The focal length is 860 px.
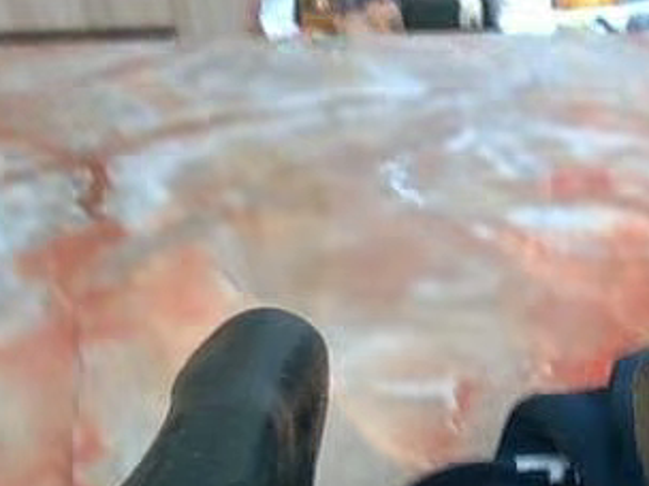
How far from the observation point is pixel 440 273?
0.393 meters

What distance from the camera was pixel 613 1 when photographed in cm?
128.2

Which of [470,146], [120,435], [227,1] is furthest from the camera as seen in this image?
[227,1]

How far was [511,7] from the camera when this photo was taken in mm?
1273

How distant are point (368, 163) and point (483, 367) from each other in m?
0.216

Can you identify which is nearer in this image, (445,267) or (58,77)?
(445,267)

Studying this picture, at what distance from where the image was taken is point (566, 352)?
0.329 m

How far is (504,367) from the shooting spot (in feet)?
1.061

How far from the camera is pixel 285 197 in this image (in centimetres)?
48.3

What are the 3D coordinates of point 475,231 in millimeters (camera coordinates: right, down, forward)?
(76, -5, 428)

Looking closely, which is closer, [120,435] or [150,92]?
[120,435]

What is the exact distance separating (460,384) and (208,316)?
0.118 meters

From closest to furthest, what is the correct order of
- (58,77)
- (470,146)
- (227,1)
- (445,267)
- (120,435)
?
(120,435), (445,267), (470,146), (58,77), (227,1)

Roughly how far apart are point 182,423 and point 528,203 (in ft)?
1.301

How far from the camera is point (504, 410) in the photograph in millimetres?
300

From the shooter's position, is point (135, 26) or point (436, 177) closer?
point (436, 177)

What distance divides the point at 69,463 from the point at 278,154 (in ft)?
0.923

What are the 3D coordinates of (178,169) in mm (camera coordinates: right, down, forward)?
(-86, -43, 530)

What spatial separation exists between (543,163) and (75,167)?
0.927ft

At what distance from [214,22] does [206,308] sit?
2.158ft

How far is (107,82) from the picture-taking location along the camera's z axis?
0.709m

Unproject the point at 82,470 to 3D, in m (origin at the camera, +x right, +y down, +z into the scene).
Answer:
(-0.082, 0.077, 0.293)

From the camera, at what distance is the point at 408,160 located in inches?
20.28
